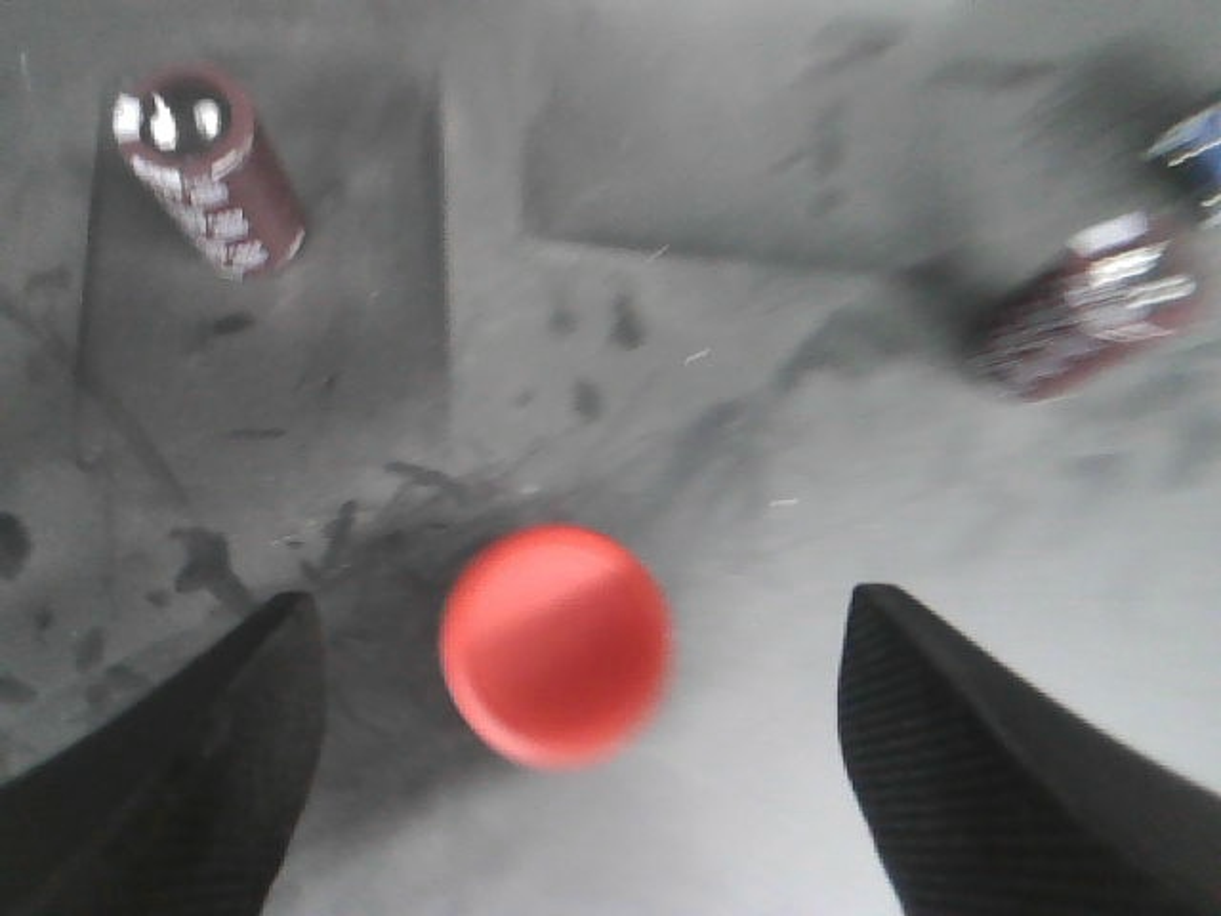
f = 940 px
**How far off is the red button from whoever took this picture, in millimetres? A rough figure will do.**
160

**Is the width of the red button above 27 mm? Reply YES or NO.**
YES

